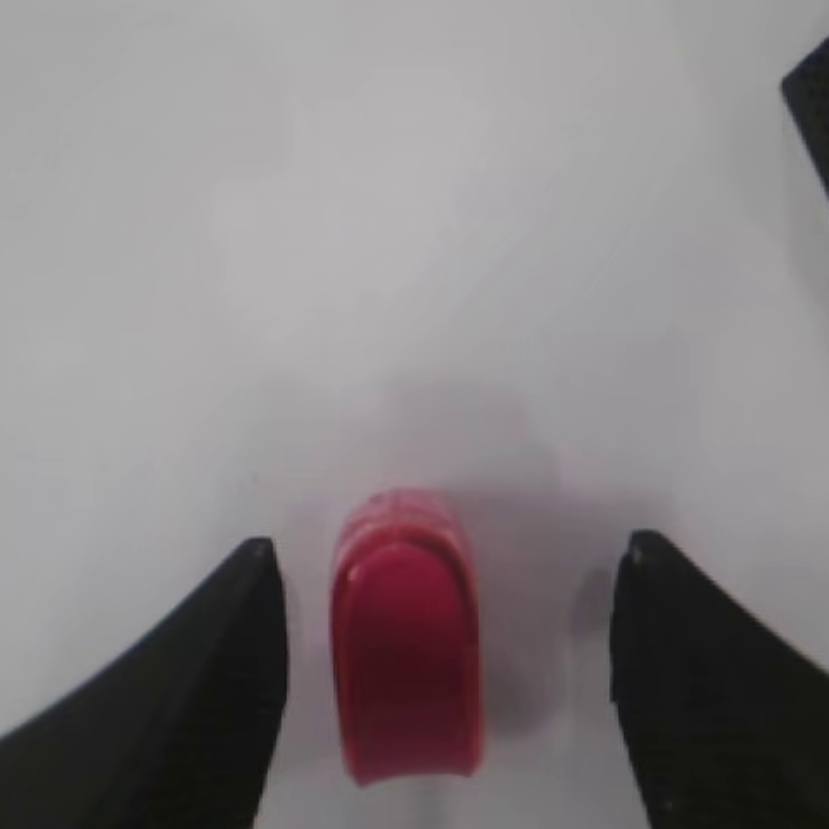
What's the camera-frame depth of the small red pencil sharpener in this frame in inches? 4.4 inches.
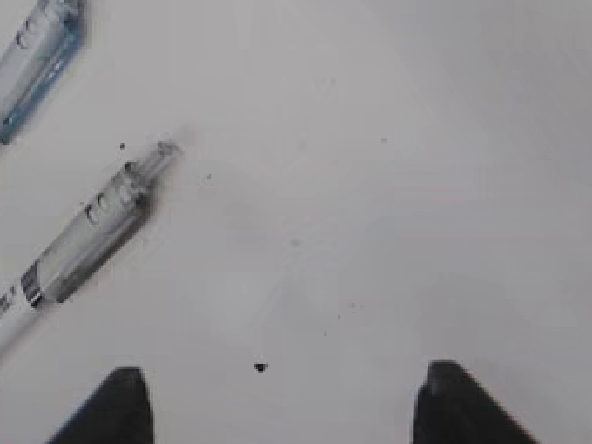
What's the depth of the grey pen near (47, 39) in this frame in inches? 9.8 inches.
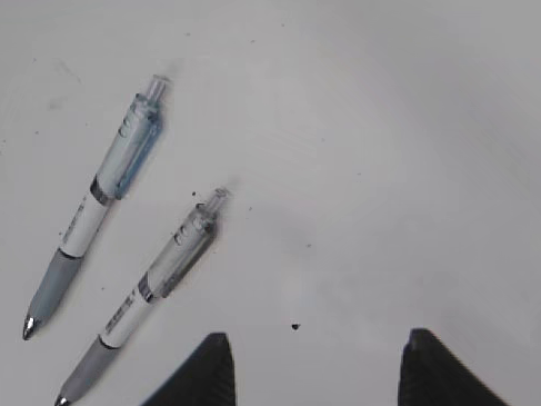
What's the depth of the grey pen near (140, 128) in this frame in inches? 9.8 inches.
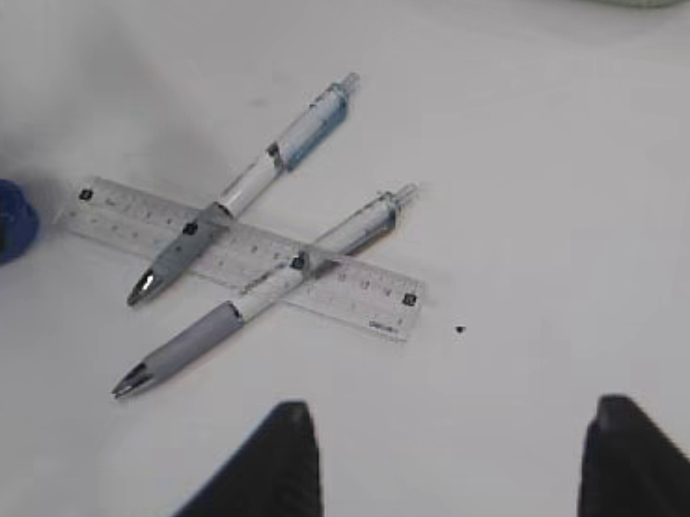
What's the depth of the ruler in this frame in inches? 14.7 inches.
